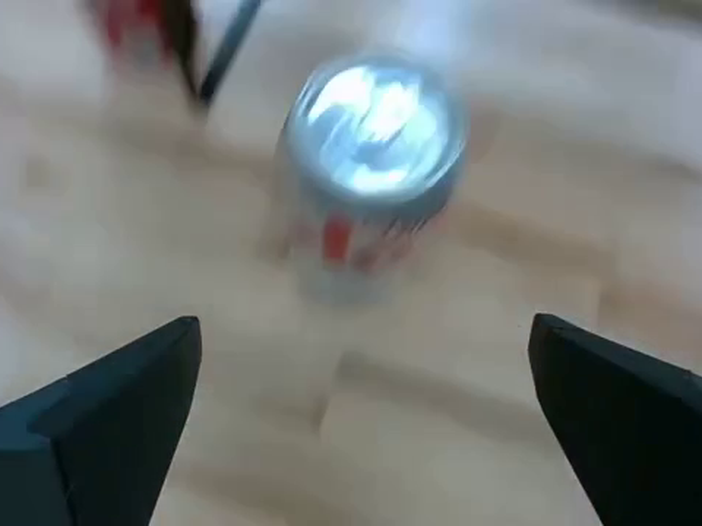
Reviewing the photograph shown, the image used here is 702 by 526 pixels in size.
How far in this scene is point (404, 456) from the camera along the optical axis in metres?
0.239

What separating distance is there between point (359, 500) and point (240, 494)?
0.057 m

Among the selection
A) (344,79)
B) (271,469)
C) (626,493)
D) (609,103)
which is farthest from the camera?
(609,103)

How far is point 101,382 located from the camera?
71 millimetres

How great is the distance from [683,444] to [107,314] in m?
0.246

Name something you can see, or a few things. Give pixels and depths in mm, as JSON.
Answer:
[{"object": "can", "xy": [375, 133], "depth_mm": 147}]

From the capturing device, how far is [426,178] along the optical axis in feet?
0.482

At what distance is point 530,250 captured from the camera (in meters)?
0.278

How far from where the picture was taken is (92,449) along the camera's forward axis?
6.4 centimetres

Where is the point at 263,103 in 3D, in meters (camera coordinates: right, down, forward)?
(-0.054, -0.099, 0.290)

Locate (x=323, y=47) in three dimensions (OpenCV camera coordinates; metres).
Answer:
(-0.018, -0.139, 0.305)

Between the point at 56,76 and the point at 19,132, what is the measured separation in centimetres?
4.2

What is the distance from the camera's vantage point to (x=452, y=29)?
1.041 ft

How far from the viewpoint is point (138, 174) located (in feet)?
0.880

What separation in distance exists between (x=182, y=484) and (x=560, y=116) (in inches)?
11.92

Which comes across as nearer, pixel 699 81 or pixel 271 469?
pixel 271 469

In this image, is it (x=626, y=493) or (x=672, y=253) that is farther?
(x=672, y=253)

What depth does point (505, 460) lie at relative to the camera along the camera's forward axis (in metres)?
0.243
